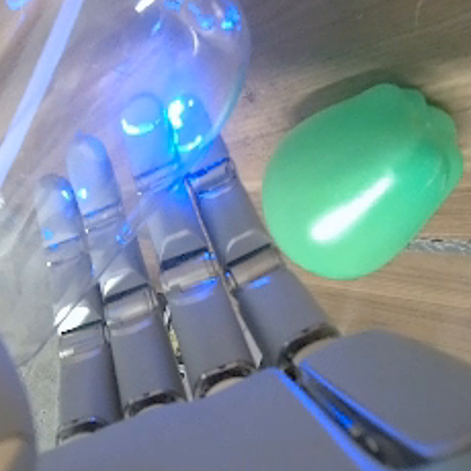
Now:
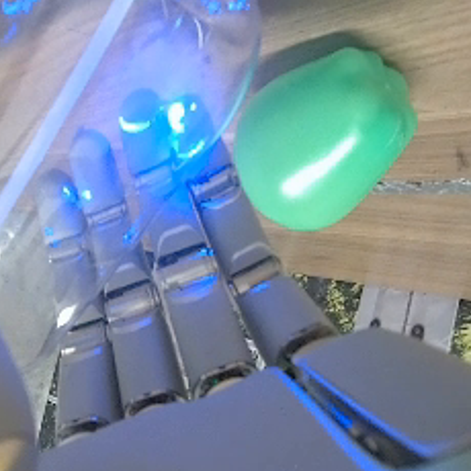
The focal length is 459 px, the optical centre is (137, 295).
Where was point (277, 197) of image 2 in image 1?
[306, 241]
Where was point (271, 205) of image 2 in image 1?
[299, 250]
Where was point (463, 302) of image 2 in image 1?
out of view
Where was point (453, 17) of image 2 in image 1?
out of view
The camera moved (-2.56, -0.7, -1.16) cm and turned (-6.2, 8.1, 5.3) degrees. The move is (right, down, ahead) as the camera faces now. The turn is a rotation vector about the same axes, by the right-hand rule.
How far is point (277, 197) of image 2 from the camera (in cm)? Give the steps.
Same point in image 1: (306, 241)
Lens distortion: small, but non-square pixels can throw off triangulation
Depth by eye ≈ 21.7 cm
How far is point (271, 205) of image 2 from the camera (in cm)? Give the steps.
Same point in image 1: (299, 250)
Lens distortion: small, but non-square pixels can throw off triangulation
Depth by eye ≈ 22.1 cm
